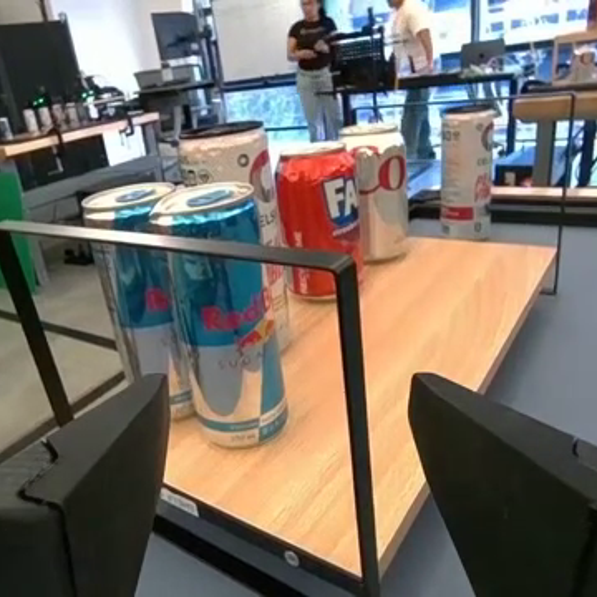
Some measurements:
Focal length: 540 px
### To grab the red can at [317, 166], do I steer left or right?
Right.

### In gripper-forward terms, how far away is the red can at [317, 166] from the tips? Roughly is fine. Say it as you would aloud.
Thirty-three centimetres.

